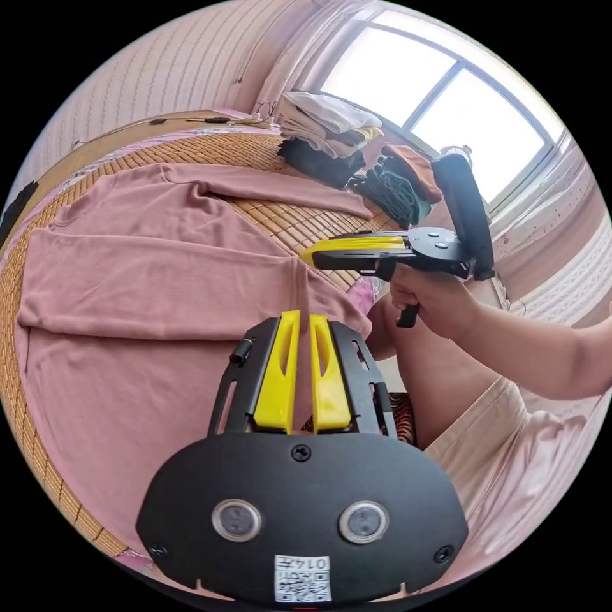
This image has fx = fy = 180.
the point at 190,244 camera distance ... 217 millimeters
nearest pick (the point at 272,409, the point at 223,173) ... the point at 272,409
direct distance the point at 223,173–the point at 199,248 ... 293 millimeters
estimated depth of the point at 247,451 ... 45 millimeters
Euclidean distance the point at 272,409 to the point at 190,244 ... 258 millimeters
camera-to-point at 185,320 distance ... 174 millimeters
